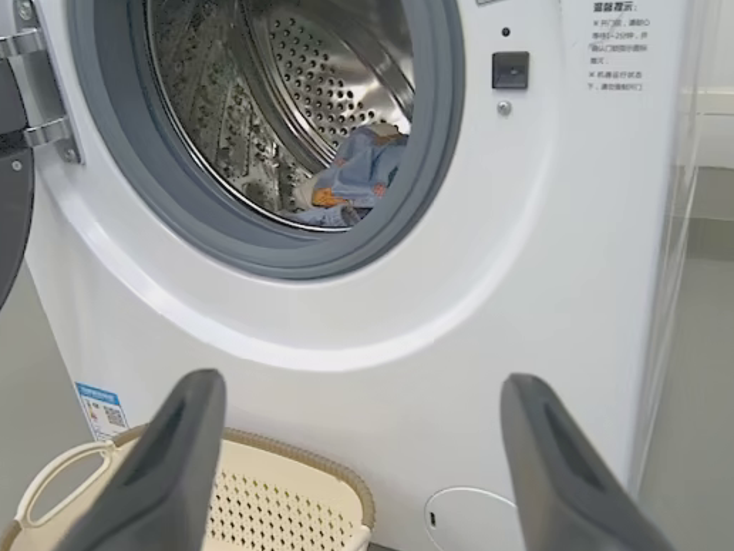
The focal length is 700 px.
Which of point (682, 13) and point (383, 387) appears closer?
point (682, 13)

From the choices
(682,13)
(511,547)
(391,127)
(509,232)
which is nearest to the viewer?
(682,13)

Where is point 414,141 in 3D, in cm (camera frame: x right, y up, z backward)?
(3.1, 8.6, -45.2)

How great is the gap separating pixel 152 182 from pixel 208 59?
254 mm

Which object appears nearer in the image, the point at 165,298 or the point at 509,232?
the point at 509,232

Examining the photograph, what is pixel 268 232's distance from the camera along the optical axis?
58.8cm

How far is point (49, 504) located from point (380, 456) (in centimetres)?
28.8

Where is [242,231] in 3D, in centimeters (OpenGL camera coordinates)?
(-10.4, 3.6, -57.7)

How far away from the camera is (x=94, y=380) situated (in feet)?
2.343

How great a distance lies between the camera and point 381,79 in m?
0.801

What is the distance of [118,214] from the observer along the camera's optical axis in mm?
600

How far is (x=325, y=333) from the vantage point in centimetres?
56.4

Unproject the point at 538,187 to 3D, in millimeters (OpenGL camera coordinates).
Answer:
(104, 53, -428)

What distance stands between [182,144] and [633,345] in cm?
40.3

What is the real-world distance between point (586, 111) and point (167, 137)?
1.197ft

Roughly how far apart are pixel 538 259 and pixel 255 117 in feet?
1.515

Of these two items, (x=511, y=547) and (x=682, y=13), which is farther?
(x=511, y=547)

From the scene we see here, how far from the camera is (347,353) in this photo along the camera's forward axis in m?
0.557

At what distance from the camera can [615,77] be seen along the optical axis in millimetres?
371

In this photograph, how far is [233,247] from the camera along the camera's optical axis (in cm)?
56.6

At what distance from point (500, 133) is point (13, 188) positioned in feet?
1.277

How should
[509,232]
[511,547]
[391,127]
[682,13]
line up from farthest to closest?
[391,127] → [511,547] → [509,232] → [682,13]

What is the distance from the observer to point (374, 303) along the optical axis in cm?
53.0
